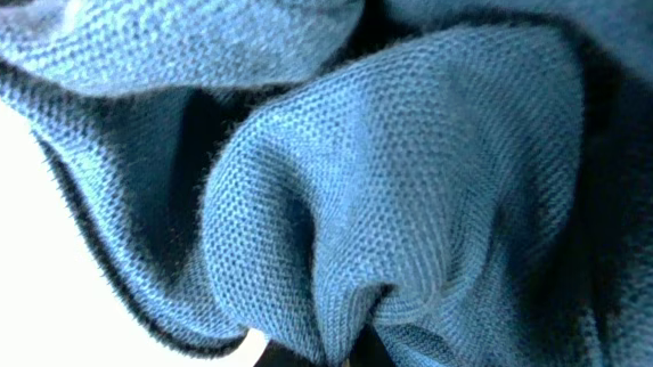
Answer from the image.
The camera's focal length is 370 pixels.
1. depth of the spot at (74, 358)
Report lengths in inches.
8.5 in
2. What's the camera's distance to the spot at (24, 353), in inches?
8.8 in
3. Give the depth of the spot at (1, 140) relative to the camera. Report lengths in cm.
17.7 cm
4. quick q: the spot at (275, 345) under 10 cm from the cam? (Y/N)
Y
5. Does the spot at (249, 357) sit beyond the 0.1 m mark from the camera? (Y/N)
Y
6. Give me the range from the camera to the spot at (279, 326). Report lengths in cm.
7.3 cm
